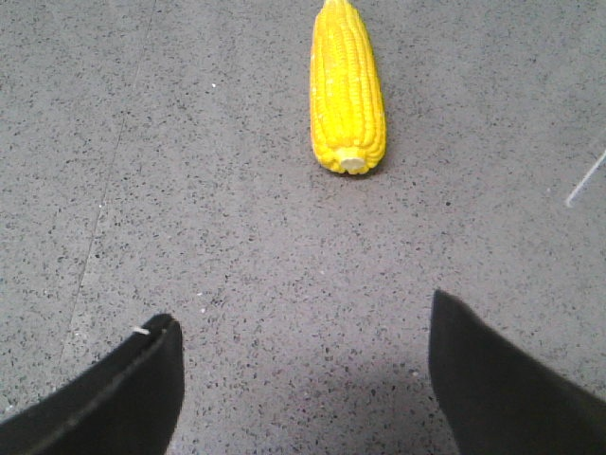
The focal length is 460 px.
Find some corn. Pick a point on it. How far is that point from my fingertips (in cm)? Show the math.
Where the fingertips would meet: at (311, 344), depth ≈ 11.7 cm
Corn: at (346, 99), depth ≈ 31.1 cm
Ahead = object depth - fingertip depth = 31.1 - 11.7 = 19.4 cm
Right of the fingertips ≈ 2.8 cm
Down from the fingertips ≈ -11.0 cm
Distance = √(ahead² + right² + down²) = √(19.4² + 2.8² + (-11.0)²) = 22.5 cm
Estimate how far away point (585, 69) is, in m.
0.399
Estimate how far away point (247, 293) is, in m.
0.288
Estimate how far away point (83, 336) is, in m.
0.272
